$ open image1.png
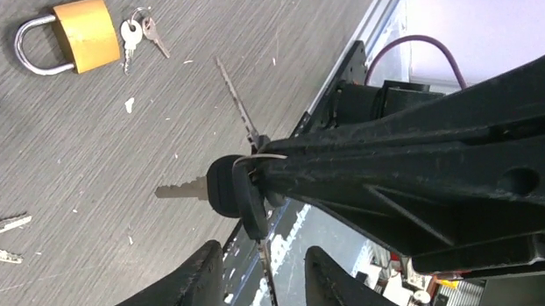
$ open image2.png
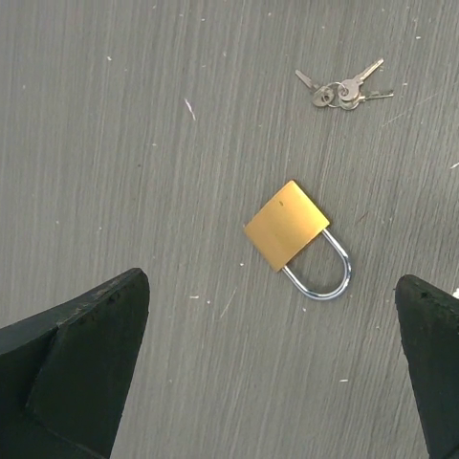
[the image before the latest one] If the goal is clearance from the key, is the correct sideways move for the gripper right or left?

right

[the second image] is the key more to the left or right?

right

